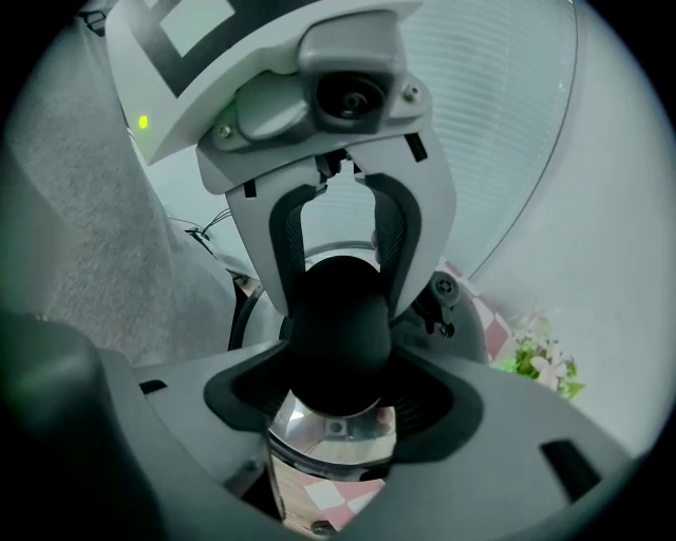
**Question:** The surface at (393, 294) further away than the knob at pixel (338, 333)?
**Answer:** Yes

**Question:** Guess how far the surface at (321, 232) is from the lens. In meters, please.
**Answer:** Somewhere near 0.65 m.

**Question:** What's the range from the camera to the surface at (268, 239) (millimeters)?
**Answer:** Its depth is about 92 mm.

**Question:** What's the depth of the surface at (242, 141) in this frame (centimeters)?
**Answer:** Somewhere near 5 cm.

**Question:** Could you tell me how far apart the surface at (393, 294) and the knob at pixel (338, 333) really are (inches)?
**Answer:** They're about 2 in apart.

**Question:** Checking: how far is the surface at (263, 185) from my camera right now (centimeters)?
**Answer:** 7 cm.

